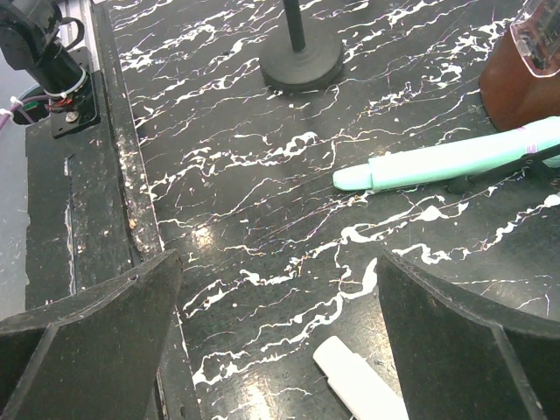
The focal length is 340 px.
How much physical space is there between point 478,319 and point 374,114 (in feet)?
1.149

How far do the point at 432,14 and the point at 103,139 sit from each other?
1.561 feet

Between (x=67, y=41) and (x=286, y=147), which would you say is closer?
(x=286, y=147)

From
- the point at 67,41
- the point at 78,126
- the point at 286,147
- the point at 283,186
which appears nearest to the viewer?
the point at 283,186

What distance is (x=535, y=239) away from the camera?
0.290 metres

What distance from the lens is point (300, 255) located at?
0.324m

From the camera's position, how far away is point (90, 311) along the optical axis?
0.081m

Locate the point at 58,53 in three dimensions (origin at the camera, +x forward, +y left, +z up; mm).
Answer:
(470, 308, 221)

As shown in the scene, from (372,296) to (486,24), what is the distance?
385 millimetres

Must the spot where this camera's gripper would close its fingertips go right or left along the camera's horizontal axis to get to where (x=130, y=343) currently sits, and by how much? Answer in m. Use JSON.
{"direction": "left", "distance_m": 0.043}

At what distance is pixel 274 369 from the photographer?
11.02 inches

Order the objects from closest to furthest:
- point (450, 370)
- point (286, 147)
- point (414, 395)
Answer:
point (450, 370)
point (414, 395)
point (286, 147)

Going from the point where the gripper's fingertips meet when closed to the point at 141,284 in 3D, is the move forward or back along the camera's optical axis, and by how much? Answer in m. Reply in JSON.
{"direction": "back", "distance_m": 0.041}

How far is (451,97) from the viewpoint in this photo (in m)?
0.382

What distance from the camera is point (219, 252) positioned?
1.123ft

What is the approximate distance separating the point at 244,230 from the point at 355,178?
12.2cm

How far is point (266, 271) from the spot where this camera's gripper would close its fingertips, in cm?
17.7

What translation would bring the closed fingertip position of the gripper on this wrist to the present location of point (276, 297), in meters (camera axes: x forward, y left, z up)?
(0.160, 0.002, -0.055)

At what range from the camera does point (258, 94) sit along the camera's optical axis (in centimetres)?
44.4

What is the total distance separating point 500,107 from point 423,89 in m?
0.086

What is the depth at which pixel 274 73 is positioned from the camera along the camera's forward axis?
1.457 ft

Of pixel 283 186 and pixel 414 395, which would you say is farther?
pixel 283 186

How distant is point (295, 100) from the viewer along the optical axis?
42.6cm

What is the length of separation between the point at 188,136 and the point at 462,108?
32.0cm

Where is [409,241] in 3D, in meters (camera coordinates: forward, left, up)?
(0.311, -0.117, -0.025)

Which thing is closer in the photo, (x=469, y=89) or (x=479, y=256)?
(x=479, y=256)

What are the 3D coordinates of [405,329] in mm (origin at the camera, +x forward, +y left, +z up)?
(113, -42, -38)
